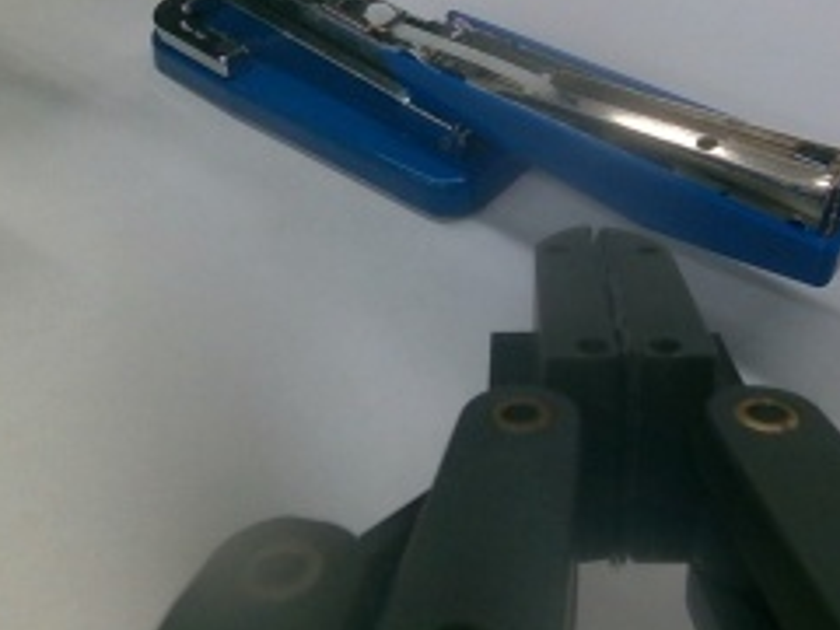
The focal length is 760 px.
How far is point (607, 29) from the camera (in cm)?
24.4
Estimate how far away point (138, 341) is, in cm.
16.6
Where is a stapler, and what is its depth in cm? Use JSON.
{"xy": [432, 103], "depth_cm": 18.4}
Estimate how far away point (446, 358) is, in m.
0.160
